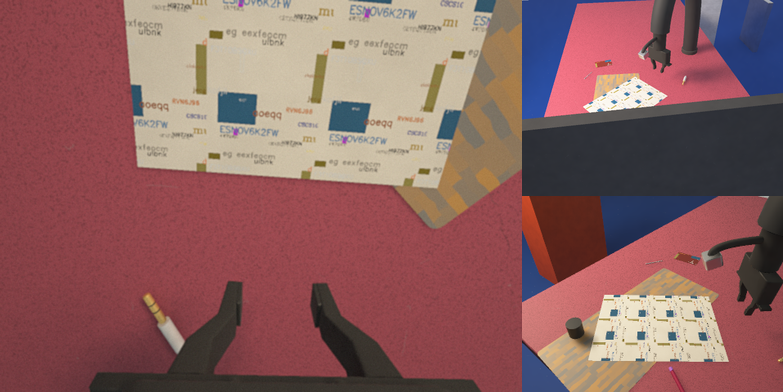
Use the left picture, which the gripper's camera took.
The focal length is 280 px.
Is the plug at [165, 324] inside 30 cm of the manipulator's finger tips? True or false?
True.
